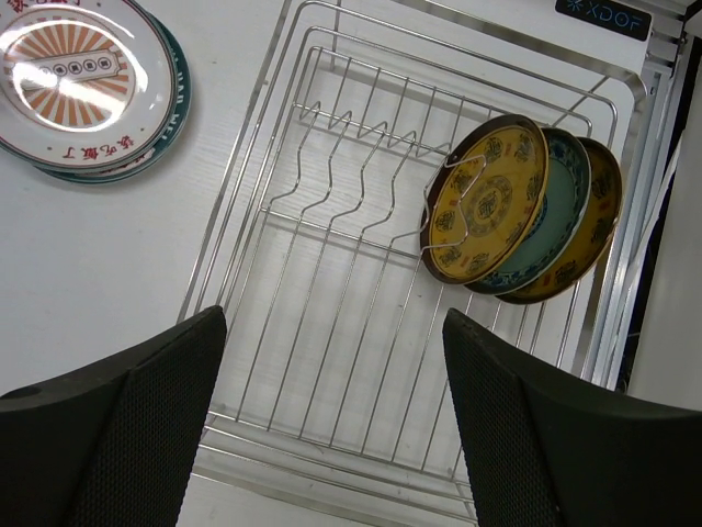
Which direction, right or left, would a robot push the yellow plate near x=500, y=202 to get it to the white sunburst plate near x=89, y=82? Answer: left
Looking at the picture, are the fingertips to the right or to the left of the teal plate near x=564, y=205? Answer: left
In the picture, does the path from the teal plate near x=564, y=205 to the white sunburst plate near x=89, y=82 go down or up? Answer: up
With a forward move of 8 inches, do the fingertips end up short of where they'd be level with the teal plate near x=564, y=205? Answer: no
